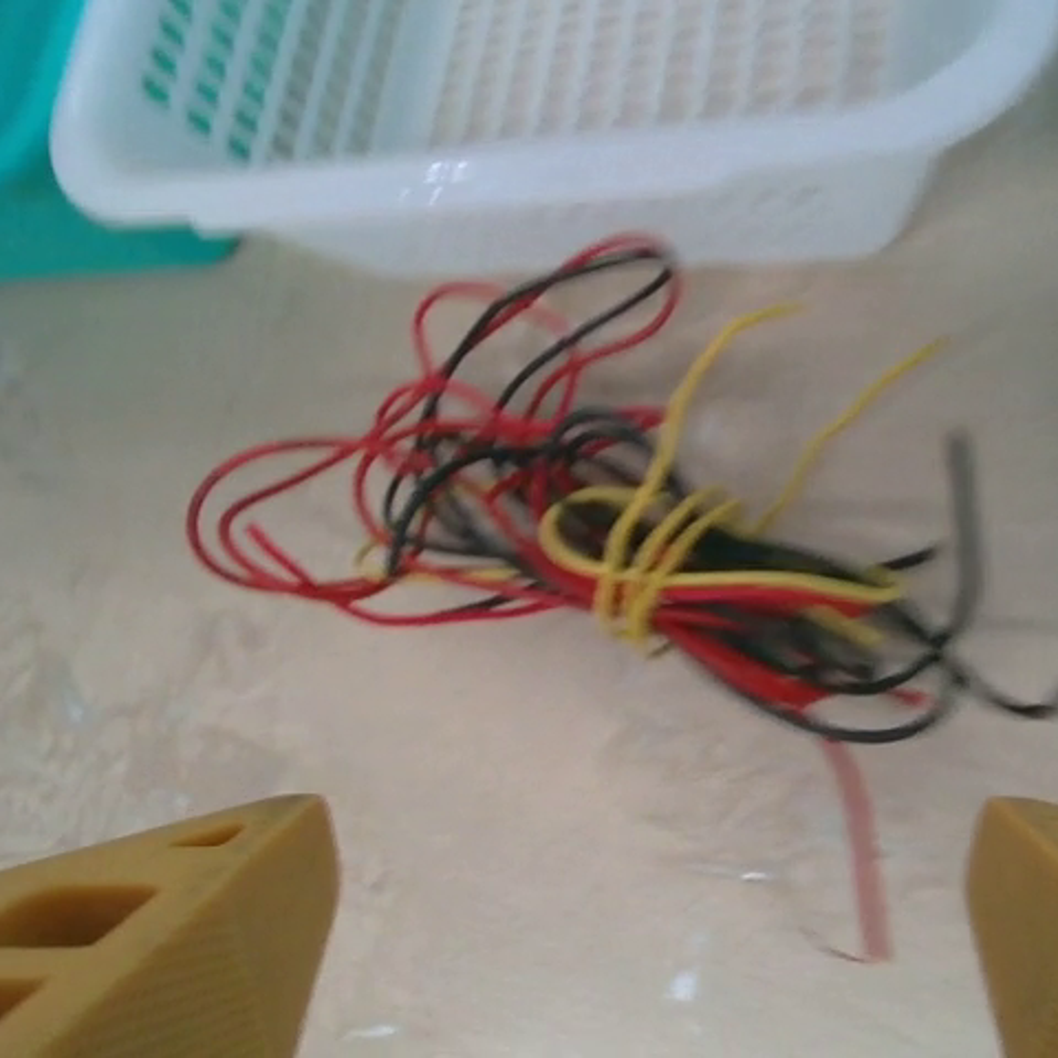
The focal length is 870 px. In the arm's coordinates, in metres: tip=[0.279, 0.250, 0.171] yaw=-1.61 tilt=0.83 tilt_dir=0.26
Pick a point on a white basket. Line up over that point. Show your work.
White basket: at (164, 126)
Spot straight below the gripper: (834, 819)
Gap right in the image: about -0.175 m
Gap up in the image: about 0.198 m
Image right, in the arm's axes = (cos(yaw), sin(yaw)) = (cos(-1.61), sin(-1.61)) = (-0.039, -0.999)
Image up, in the arm's axes = (-sin(yaw), cos(yaw)) = (0.999, -0.039)
Move = gap right * image right + gap up * image up = -0.175 * (-0.039, -0.999) + 0.198 * (0.999, -0.039) = (0.205, 0.167) m
Goal = tip + move = (0.279, 0.250) + (0.205, 0.167) = (0.484, 0.417) m
Length of the move = sqrt(0.205^2 + 0.167^2) = 0.264 m
Lined up before moving (within 0.02 m)? 0.264 >= 0.02, so no
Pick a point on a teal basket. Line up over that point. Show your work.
Teal basket: at (14, 230)
Spot straight below the gripper: (834, 819)
Gap right in the image: about -0.270 m
Gap up in the image: about 0.201 m
Image right, in the arm's axes = (cos(yaw), sin(yaw)) = (cos(-1.61), sin(-1.61)) = (-0.039, -0.999)
Image up, in the arm's axes = (-sin(yaw), cos(yaw)) = (0.999, -0.039)
Move = gap right * image right + gap up * image up = -0.270 * (-0.039, -0.999) + 0.201 * (0.999, -0.039) = (0.211, 0.262) m
Goal = tip + move = (0.279, 0.250) + (0.211, 0.262) = (0.490, 0.512) m
Length of the move = sqrt(0.211^2 + 0.262^2) = 0.336 m
Lined up before moving (within 0.02 m)? 0.336 >= 0.02, so no
